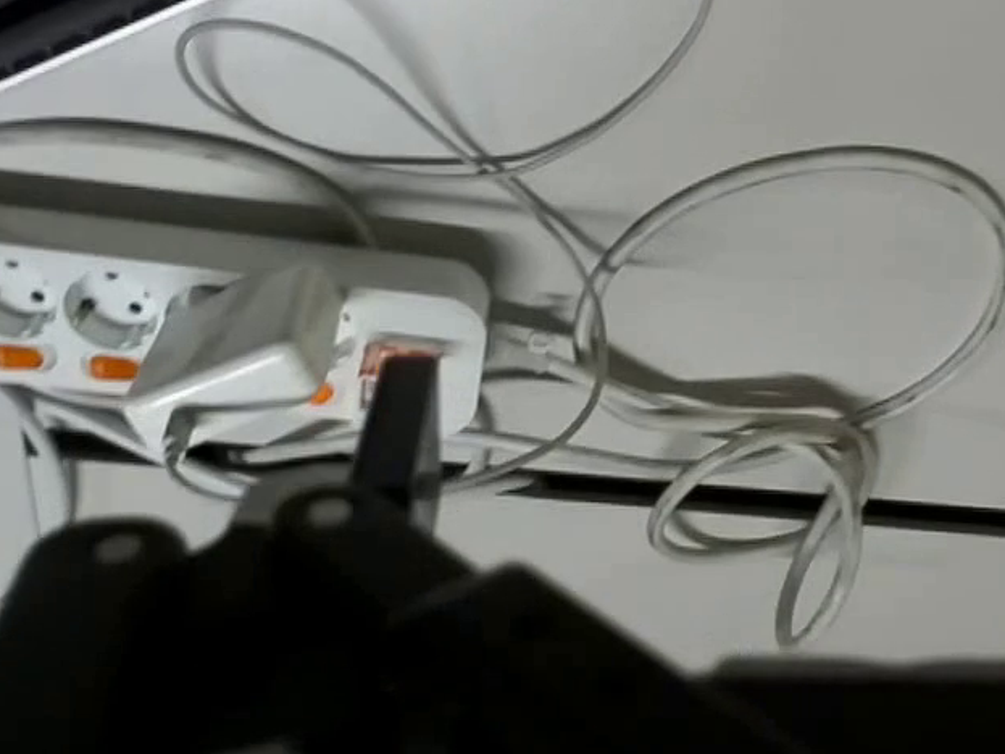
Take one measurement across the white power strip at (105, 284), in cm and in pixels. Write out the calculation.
Actual size ≈ 7.9 cm
Edge pixels: (92, 394), (113, 219)
Size in pixels = √((113 - 92)² + (394 - 219)²) = 176 px
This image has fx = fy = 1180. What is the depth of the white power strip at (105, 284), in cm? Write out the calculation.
Distance from the camera = focal length · actual size / size in pixels = 1180 · 7.9 / 176 = 53.0 cm
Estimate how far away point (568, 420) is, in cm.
59.4
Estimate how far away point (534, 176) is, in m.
0.53
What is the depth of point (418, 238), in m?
0.54
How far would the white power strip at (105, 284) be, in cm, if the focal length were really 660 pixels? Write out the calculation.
Distance from the camera = focal length · actual size / size in pixels = 660 · 7.9 / 176 = 29.6 cm
